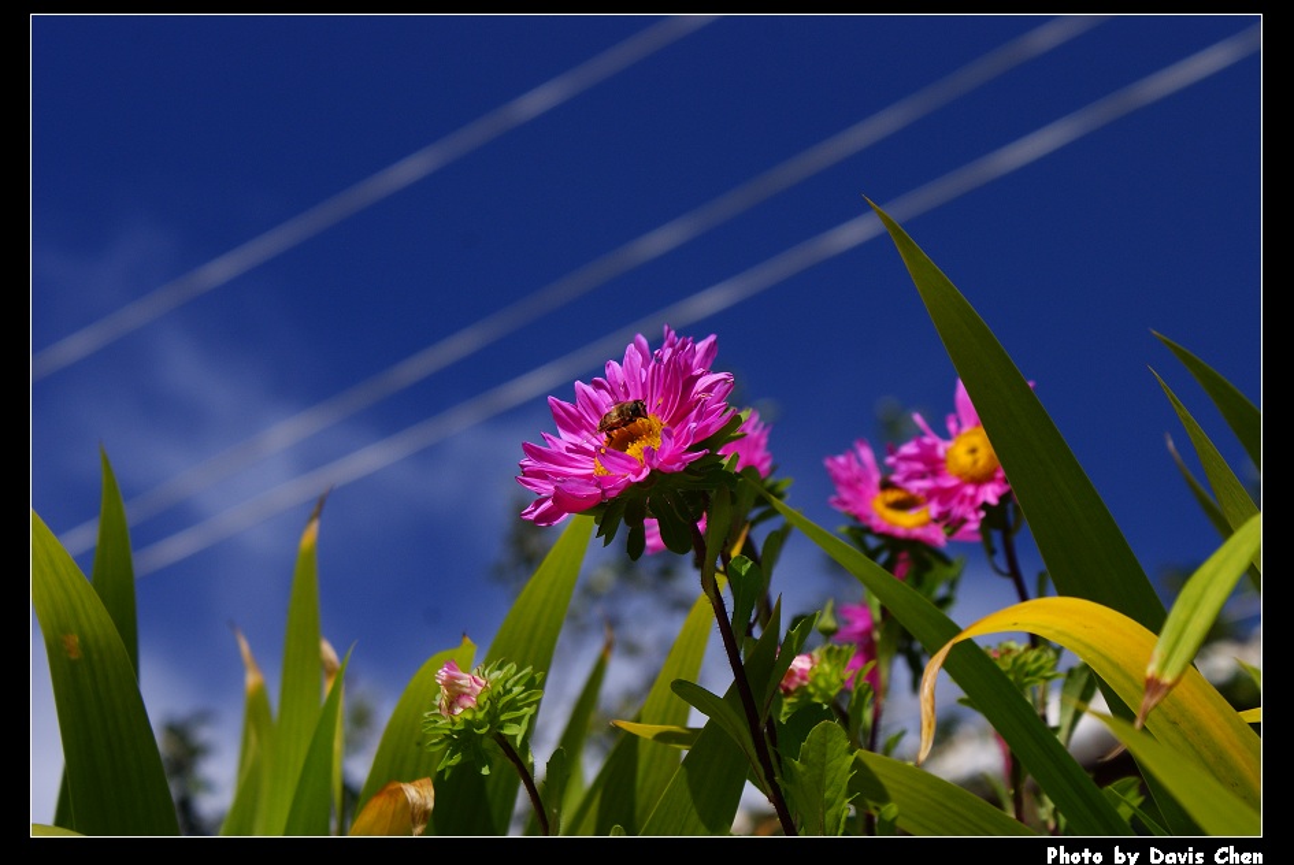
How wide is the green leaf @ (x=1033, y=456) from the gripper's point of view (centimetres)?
3.6 cm
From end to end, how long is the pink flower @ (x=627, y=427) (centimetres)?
7.7 cm
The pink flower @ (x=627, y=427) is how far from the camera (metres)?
0.431 m
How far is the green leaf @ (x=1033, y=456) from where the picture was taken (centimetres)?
44.7 cm
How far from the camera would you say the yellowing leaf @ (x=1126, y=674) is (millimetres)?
384 mm
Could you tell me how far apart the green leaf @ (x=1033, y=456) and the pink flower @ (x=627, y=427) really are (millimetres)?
131 mm
